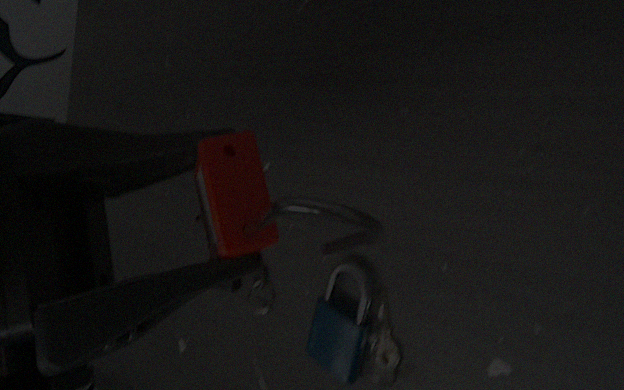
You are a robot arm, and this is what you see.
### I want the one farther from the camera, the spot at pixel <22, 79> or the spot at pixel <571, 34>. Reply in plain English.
The spot at pixel <22, 79> sits farther back.

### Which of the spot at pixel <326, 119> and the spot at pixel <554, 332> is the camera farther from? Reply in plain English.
Looks like the spot at pixel <326, 119>.

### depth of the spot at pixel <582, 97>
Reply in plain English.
About 24.3 centimeters.

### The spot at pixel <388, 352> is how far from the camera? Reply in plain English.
31.2 centimeters.

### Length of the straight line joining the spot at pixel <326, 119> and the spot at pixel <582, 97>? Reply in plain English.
Best guess: 15.2 centimeters.

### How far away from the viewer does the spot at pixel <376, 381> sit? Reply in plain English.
32.0 centimeters from the camera.

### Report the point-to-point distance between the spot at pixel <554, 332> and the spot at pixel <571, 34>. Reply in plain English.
I'd say 12.7 centimeters.

